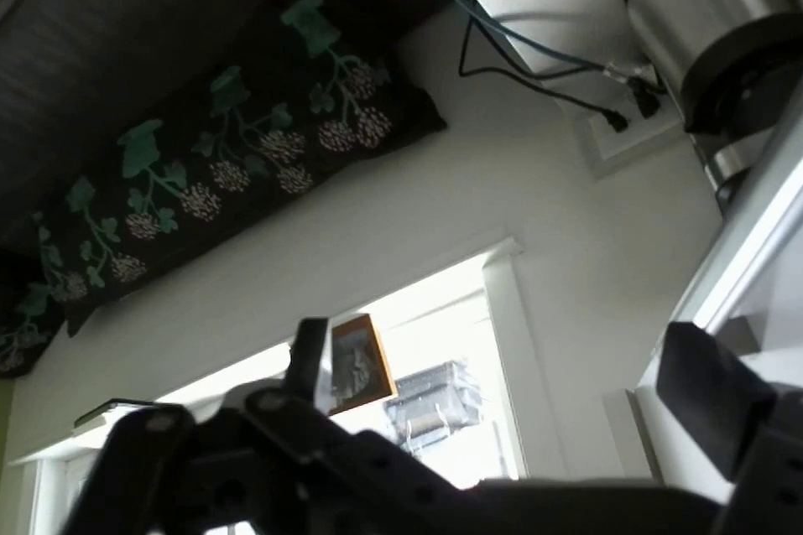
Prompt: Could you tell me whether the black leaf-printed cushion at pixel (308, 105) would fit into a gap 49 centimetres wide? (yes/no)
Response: yes

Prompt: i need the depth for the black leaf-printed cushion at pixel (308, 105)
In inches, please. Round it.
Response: 43

